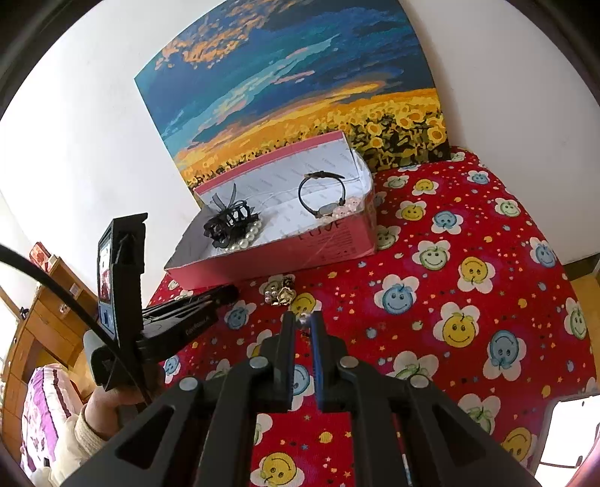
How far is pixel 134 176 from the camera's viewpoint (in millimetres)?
487

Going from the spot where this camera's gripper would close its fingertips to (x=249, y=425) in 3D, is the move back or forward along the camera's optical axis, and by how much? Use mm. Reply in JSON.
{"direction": "back", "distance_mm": 82}

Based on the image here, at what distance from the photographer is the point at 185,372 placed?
206 mm

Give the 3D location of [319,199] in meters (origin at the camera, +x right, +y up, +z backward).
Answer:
(0.027, 0.089, -0.332)

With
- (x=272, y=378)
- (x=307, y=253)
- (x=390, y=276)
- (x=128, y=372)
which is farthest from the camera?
(x=307, y=253)

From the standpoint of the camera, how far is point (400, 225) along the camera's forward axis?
0.231 meters

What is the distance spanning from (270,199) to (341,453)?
36.1 centimetres

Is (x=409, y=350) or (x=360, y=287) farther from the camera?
(x=360, y=287)

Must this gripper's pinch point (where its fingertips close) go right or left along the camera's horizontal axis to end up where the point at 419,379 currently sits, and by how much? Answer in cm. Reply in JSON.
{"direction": "right", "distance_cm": 3.8}

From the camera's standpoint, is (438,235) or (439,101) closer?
(438,235)

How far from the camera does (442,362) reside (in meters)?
0.123

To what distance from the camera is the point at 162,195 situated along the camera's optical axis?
523mm

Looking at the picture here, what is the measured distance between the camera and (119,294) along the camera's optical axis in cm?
12.1

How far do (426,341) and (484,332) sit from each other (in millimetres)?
46

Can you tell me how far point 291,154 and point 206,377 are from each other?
303mm

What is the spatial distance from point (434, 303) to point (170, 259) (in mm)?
332

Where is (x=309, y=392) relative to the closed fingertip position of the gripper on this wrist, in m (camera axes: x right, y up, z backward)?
(0.006, -0.061, -0.020)

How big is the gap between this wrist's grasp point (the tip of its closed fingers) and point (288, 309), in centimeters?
9.0

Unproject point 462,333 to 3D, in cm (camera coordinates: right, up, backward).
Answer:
(11.6, -5.3, -12.9)

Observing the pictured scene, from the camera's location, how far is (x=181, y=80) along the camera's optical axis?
10.88 inches

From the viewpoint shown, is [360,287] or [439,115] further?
[439,115]

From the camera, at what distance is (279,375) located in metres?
0.070

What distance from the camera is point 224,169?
390 mm

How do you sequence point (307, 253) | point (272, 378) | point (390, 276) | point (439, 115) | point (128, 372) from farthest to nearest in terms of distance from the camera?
point (439, 115) > point (307, 253) > point (390, 276) > point (128, 372) > point (272, 378)

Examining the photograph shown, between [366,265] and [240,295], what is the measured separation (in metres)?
0.144

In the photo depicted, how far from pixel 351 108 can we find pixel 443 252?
24.2 cm

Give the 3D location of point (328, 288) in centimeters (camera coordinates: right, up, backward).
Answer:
(2.6, -2.7, -21.3)
